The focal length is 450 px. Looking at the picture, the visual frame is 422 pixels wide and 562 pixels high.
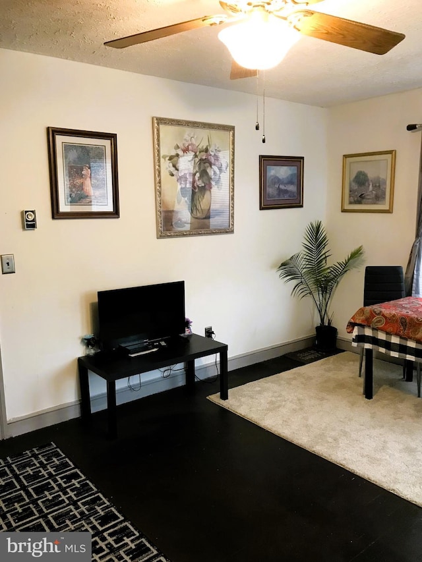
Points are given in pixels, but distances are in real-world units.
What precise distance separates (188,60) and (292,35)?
1444 mm

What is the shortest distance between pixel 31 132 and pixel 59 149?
205 mm

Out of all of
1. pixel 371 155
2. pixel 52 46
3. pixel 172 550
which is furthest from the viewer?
pixel 371 155

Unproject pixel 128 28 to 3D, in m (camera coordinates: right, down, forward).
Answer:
(-0.47, -1.45, 2.56)

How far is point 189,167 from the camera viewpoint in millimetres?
3854

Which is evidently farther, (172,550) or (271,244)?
(271,244)

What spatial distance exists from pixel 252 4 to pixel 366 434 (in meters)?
2.69

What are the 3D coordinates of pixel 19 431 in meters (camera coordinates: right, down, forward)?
(-1.36, 1.07, 3.18)

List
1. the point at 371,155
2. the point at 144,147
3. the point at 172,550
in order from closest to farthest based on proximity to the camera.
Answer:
the point at 172,550 → the point at 144,147 → the point at 371,155

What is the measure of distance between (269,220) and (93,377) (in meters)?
2.28

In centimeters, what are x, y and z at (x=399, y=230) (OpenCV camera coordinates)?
(185, -50, 439)

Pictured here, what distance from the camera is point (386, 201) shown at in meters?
4.45

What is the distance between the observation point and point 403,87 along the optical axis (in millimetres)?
4016

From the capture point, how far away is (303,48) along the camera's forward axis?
113 inches

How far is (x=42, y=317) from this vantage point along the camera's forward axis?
3219mm

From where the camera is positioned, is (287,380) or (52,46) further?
(287,380)

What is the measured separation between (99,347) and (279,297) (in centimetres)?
208

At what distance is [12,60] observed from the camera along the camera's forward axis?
2906 mm

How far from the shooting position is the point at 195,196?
392cm

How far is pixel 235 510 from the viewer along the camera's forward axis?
2.36 meters

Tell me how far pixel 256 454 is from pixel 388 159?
3097 millimetres

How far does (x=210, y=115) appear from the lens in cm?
394
